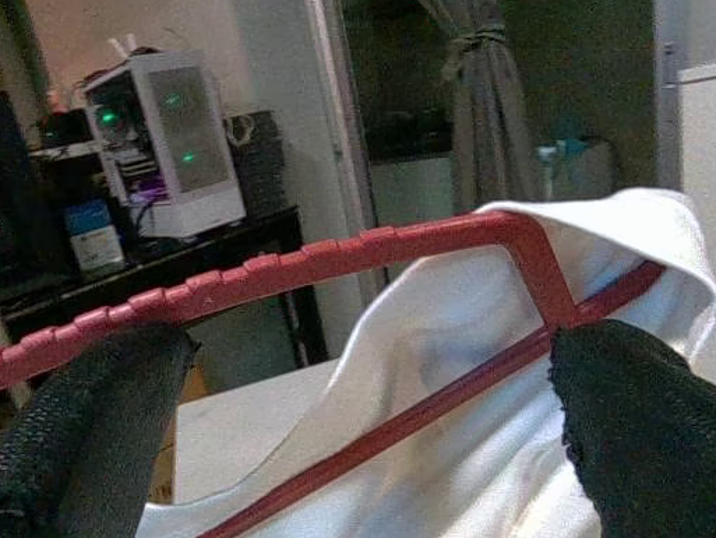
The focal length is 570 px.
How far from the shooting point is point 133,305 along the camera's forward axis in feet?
0.342

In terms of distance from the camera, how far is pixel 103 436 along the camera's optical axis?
0.069 meters

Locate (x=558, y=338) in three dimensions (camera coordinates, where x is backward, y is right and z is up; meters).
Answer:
(-0.104, 0.036, -0.013)

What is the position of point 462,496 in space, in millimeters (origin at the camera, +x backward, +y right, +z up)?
(-164, 30, -67)

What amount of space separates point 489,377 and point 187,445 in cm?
36.2

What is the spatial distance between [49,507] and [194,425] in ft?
1.442

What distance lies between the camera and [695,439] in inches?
2.71

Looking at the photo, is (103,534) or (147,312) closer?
(103,534)

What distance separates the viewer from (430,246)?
120 millimetres

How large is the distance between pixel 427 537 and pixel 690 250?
10.6 cm

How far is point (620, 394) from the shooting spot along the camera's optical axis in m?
0.084

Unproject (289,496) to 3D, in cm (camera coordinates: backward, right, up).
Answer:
(-14.3, -1.8, -5.9)

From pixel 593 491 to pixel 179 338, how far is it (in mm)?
73

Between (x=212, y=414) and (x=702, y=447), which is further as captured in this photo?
(x=212, y=414)

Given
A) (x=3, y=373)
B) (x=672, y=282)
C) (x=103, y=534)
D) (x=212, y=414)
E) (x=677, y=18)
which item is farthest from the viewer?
(x=677, y=18)

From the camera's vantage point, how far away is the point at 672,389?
0.252 feet

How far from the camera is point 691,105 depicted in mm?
813

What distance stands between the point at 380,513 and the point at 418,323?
6.1 cm

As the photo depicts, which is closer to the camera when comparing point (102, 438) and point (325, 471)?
point (102, 438)

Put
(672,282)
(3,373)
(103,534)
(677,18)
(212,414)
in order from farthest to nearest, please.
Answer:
(677,18), (212,414), (672,282), (3,373), (103,534)

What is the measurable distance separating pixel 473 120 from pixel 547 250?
3.820 ft

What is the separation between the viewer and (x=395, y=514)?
160 millimetres

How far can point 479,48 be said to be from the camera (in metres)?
1.206
